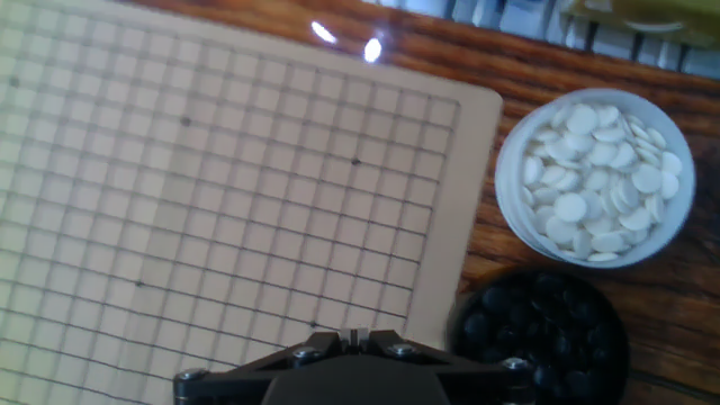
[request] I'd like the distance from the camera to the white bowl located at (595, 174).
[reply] 37.0 cm
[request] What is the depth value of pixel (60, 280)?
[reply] 39.8 cm
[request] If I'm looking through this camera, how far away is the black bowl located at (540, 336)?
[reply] 36.8 cm
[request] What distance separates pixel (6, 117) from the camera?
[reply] 40.4 cm
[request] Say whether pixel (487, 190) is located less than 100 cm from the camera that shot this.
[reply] yes
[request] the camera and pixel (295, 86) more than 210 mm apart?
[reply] yes
